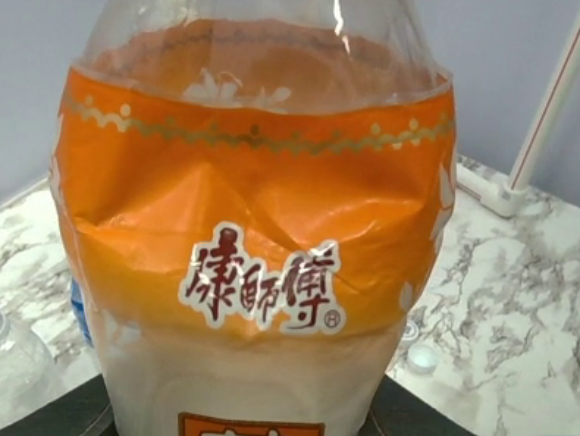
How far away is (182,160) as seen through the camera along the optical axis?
72mm

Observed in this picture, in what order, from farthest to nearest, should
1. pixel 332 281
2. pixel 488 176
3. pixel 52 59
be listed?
pixel 488 176, pixel 52 59, pixel 332 281

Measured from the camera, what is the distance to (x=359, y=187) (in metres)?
0.073

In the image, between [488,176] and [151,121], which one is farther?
[488,176]

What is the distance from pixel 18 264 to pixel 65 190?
659mm

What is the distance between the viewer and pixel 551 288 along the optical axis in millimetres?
692

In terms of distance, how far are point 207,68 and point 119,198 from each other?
2.0cm

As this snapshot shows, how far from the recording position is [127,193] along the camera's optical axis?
0.073 meters

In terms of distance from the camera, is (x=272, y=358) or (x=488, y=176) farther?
(x=488, y=176)

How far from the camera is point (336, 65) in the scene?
0.245 ft

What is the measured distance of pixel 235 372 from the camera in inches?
2.85

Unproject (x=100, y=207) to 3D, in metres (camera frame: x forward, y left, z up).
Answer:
(0.073, 0.024, 0.001)

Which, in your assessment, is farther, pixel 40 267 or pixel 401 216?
pixel 40 267

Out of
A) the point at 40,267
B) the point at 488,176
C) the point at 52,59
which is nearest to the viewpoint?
the point at 40,267

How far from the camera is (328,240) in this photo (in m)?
0.071

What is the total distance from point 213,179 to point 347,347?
27 mm

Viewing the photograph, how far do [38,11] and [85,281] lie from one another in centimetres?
71.5

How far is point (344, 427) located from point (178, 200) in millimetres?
40

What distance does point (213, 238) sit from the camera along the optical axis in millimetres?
70

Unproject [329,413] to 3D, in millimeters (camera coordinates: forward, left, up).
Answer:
(78, -5, -27)

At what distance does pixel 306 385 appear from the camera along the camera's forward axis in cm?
7.4

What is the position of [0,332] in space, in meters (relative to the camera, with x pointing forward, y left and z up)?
(0.367, 0.190, -0.075)

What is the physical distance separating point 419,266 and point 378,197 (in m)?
0.012
